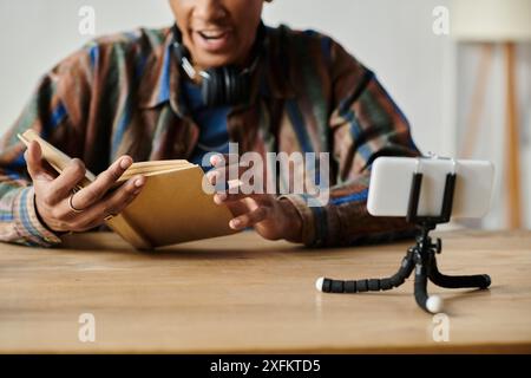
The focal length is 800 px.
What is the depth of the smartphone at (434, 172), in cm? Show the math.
Edge pixels: (369, 186), (493, 189)
True size across the line of sight ≈ 15.7 cm
Size in the image = √((493 − 369)² + (189 − 186)²) = 124 px
Depth = focal length × true size ÷ size in the image = 800 × 15.7 ÷ 124 = 101.3 cm
